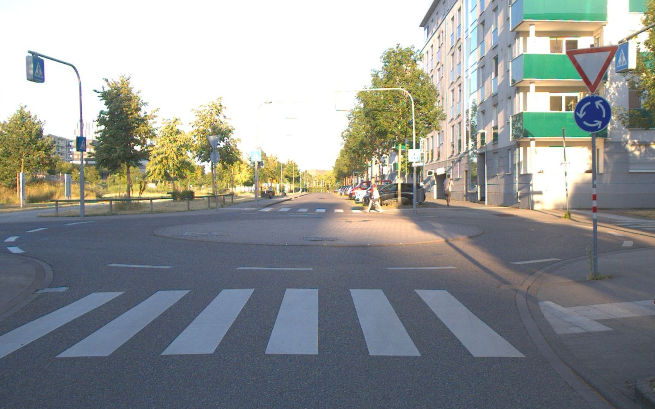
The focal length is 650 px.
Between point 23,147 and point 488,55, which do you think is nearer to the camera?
point 488,55

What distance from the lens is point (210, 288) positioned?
34.3 feet

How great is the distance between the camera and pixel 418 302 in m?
9.07

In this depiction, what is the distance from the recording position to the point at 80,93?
2737 centimetres

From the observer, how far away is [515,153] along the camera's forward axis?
116ft

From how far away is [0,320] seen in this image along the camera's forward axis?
8.37m

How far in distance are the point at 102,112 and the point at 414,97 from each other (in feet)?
56.2

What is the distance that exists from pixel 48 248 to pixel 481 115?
3267 cm

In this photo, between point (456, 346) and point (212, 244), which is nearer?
point (456, 346)

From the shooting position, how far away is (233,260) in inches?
557

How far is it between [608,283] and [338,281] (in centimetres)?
435

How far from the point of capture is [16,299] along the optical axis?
9953 mm

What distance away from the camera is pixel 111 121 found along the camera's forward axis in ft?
111

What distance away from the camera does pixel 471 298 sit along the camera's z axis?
9.53m

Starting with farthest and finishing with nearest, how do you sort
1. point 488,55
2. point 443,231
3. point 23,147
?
point 23,147
point 488,55
point 443,231

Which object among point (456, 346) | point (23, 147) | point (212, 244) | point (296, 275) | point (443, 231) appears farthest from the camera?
point (23, 147)

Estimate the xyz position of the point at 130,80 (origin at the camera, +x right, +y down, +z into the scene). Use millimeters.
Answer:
(-10296, -6206, 34078)

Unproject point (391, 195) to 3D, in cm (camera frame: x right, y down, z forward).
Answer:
(430, -58, 4329)

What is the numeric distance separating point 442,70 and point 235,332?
176 ft

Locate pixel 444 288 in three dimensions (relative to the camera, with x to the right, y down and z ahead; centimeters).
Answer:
(187, 128, 1034)

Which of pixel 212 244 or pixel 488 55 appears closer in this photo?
pixel 212 244

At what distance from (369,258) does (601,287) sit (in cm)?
567

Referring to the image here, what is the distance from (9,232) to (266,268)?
1321 centimetres
